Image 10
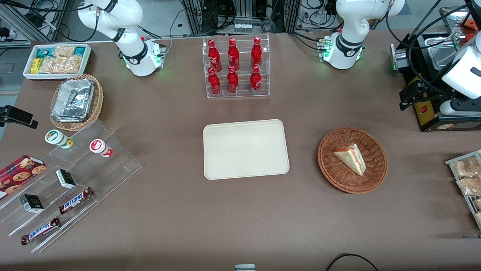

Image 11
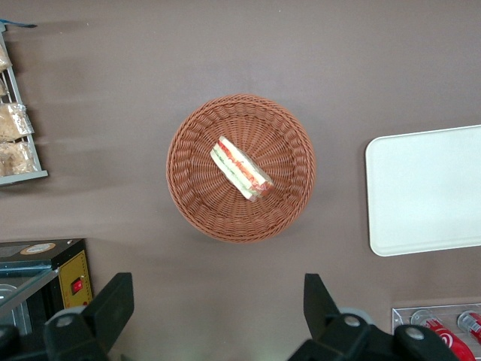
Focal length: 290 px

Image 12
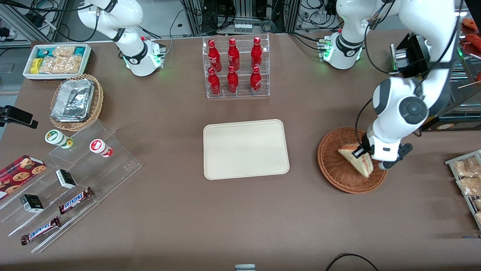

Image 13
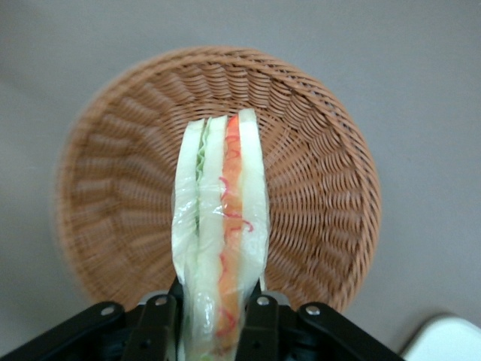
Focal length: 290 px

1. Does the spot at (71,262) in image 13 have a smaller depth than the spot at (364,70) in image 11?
yes
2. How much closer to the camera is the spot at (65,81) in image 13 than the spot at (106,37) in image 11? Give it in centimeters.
28.5
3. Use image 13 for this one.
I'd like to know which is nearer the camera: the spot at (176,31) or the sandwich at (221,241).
sandwich at (221,241)
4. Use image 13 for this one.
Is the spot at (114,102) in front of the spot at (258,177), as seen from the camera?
no
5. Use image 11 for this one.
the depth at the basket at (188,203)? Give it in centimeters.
60.1
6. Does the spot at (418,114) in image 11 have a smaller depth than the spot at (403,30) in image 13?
no
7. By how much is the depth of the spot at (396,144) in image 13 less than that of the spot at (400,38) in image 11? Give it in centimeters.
28.1
